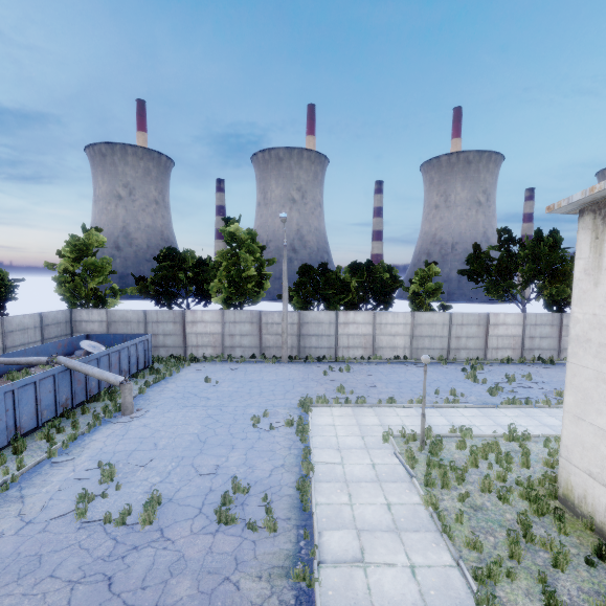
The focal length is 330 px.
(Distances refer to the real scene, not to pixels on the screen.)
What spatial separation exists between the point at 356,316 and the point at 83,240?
22528 mm

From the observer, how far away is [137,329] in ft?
84.0

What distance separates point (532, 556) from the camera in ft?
23.8

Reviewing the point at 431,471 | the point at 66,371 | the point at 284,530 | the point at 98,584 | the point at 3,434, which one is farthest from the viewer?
the point at 66,371

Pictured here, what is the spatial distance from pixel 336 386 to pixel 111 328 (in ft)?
58.7

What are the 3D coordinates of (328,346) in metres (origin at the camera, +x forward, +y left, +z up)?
(25.74, -1.94, -3.45)

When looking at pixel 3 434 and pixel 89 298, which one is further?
pixel 89 298

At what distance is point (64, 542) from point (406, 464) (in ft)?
30.7

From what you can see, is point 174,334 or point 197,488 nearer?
point 197,488

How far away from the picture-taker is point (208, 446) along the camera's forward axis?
12.2 meters

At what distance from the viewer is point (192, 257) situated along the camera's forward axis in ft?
106

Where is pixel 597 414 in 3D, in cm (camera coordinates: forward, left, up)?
(796, -715, -274)

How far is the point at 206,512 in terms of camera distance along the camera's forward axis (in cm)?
868

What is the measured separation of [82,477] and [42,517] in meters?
1.66

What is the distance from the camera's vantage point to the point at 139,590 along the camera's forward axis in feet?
21.2

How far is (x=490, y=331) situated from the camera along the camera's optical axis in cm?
2563

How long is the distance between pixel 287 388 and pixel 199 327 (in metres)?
10.3

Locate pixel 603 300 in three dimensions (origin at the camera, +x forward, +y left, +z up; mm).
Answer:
(7879, -7176, 32)

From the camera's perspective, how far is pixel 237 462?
1111cm

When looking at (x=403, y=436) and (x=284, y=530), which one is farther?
(x=403, y=436)

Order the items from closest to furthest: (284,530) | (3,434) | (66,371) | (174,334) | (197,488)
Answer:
(284,530)
(197,488)
(3,434)
(66,371)
(174,334)

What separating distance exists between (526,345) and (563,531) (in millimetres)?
21157

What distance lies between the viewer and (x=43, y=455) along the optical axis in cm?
1123
